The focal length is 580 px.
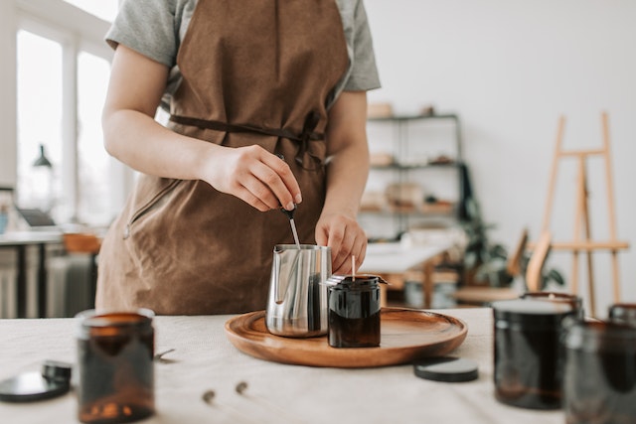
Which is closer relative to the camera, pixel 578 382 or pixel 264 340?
pixel 578 382

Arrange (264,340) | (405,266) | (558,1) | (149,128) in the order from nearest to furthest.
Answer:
1. (264,340)
2. (149,128)
3. (405,266)
4. (558,1)

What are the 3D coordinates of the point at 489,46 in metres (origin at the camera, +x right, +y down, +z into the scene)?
(1.63, -1.58, 5.50)

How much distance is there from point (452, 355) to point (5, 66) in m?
3.67

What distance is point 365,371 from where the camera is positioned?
25.5 inches

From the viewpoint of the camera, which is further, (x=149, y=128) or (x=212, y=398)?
(x=149, y=128)

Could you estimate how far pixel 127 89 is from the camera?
3.42 feet

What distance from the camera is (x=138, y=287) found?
1.09 m

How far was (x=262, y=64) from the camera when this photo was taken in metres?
1.12

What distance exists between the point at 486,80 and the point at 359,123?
4.61 m

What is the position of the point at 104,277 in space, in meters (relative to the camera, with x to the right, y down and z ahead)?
(-0.44, 0.13, 1.18)

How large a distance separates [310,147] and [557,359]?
743mm

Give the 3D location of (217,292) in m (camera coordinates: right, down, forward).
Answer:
(-0.19, 0.15, 1.08)

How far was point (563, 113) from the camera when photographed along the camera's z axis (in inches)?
209

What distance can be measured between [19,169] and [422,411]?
155 inches

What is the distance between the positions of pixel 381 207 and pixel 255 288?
4405mm

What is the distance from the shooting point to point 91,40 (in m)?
4.59

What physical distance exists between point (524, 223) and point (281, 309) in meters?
5.02

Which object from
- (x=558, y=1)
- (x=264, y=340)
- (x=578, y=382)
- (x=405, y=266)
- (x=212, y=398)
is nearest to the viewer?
(x=578, y=382)

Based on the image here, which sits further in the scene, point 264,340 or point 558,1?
point 558,1

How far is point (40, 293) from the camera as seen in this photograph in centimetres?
353

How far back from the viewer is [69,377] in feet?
1.92

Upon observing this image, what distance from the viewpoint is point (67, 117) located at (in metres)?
4.42
